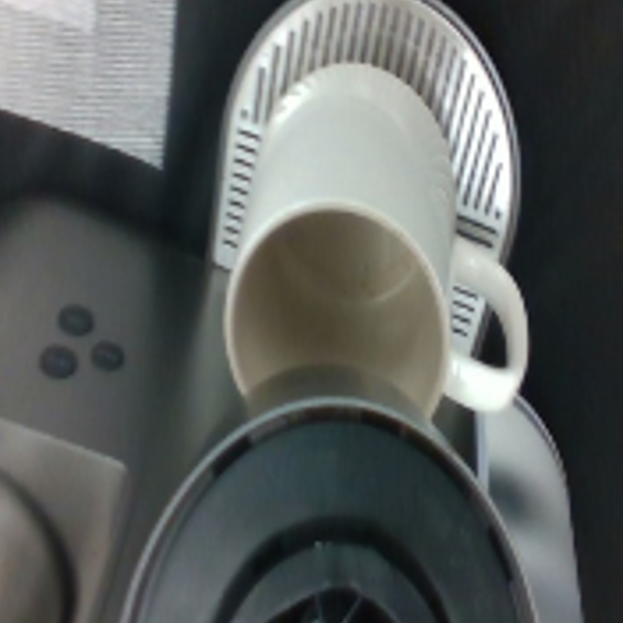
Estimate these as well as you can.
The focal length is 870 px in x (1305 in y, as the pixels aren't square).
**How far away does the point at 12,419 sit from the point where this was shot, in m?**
0.376 meters.

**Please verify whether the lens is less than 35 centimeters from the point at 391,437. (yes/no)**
Yes.

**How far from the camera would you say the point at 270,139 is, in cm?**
41.0 centimeters.

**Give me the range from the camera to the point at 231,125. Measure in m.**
0.432 meters.

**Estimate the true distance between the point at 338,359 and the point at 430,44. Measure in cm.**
11.0 centimeters.

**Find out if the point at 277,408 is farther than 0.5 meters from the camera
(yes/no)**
No.

